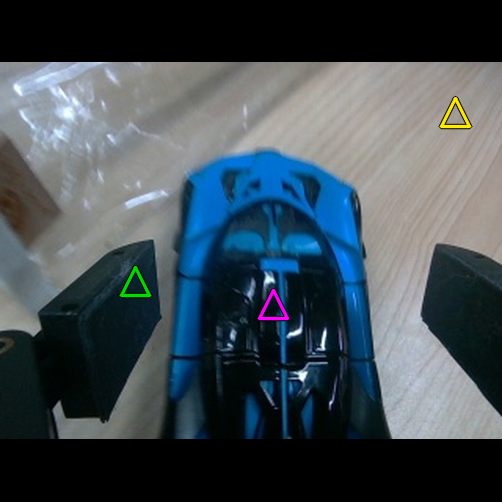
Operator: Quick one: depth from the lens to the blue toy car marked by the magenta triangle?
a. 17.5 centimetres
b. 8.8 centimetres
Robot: b
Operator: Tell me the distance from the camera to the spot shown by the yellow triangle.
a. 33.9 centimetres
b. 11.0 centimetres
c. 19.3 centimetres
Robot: c
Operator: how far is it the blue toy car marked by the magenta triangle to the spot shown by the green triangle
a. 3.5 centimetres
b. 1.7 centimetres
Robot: a
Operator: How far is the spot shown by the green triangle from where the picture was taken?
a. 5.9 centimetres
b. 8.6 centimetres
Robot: b
